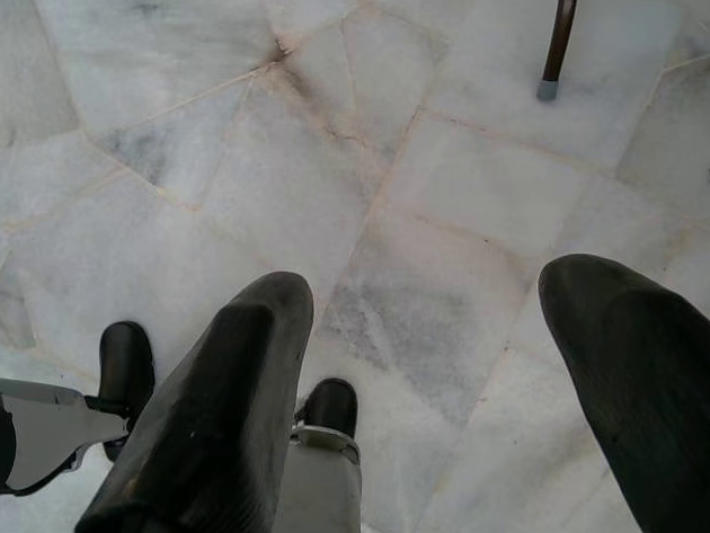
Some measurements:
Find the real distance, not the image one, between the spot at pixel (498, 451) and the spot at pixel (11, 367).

About 0.728 m

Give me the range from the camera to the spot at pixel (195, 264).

About 0.675 m

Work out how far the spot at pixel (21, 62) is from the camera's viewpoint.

About 0.690 m

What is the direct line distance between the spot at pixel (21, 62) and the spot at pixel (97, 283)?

About 0.357 m

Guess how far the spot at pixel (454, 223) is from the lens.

About 0.661 m

